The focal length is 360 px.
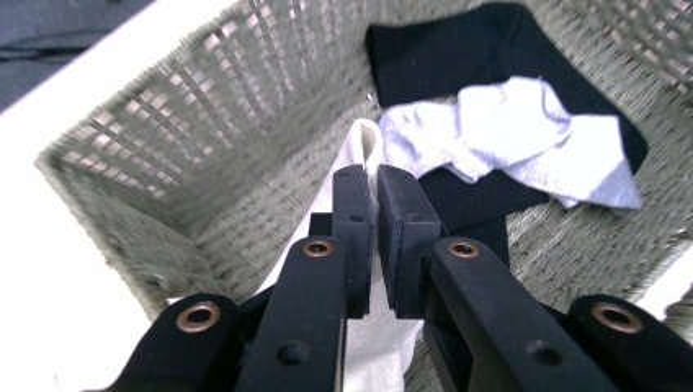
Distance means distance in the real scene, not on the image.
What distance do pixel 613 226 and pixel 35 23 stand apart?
1.548 metres

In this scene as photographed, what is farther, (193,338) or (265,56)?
(265,56)

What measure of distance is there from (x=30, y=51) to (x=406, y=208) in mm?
1464

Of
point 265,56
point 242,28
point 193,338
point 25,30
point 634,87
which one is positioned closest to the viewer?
point 193,338

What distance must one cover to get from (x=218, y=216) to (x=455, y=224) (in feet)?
0.590

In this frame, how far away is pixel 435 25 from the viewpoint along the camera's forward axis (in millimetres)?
305

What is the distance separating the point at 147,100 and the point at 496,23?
0.277 m

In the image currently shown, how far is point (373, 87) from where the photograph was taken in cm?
29.9

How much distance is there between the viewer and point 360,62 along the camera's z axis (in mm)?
305

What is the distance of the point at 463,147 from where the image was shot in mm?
260

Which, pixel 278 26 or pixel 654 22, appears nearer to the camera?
pixel 278 26

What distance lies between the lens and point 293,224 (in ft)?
0.902

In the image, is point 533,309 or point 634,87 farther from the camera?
point 634,87

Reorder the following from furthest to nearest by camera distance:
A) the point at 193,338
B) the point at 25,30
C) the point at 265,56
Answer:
the point at 25,30 > the point at 265,56 > the point at 193,338

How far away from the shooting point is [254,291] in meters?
0.264

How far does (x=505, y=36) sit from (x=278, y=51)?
19.2 cm

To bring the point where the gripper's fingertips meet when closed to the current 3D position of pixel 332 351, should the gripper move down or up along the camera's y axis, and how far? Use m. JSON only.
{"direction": "down", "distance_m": 0.021}

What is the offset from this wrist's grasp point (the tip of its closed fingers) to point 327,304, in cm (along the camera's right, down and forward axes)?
(-1.3, 1.7, -5.1)

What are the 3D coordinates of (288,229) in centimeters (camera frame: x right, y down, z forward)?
(-4.5, 2.6, 27.4)

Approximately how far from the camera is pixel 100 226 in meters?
0.166

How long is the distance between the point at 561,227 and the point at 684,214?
0.224ft

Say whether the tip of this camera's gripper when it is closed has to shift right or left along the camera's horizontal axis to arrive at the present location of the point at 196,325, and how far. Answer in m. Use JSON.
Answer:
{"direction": "left", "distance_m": 0.035}

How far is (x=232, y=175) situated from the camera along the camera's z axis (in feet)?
0.934

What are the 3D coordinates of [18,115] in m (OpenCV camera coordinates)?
(-0.288, -0.071, 0.310)

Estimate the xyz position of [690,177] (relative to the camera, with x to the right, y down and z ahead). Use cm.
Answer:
(25.6, -1.4, 26.2)

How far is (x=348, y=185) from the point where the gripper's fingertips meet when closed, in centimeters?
1.2

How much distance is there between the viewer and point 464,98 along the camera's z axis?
0.280 m
